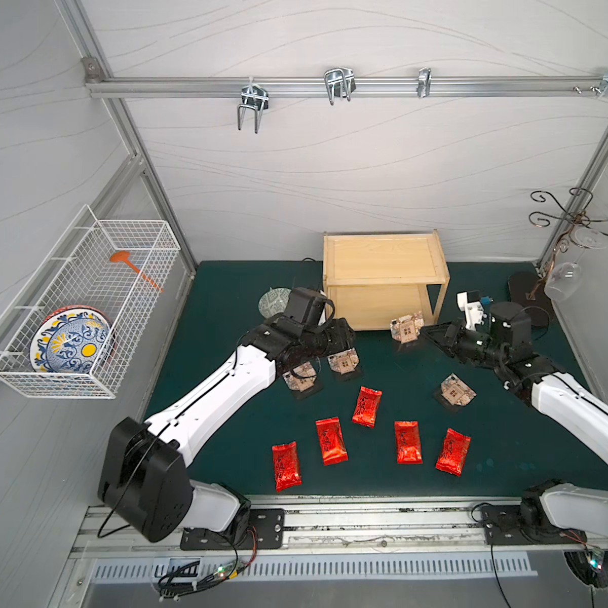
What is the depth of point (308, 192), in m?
1.078
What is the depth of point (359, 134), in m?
0.930
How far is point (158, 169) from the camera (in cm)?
100.3
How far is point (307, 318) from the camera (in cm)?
63.8
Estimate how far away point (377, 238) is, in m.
1.007
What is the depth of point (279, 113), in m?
0.890
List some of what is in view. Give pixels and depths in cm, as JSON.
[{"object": "clear wine glass", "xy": [564, 277], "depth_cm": 90.9}, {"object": "white wire basket", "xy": [113, 275], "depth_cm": 77.4}, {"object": "orange plastic spatula", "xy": [120, 256], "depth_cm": 79.9}, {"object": "metal scroll cup stand", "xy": [539, 219], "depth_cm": 87.7}]
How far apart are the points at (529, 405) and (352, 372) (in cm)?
48.0
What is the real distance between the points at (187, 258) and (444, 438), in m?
0.949
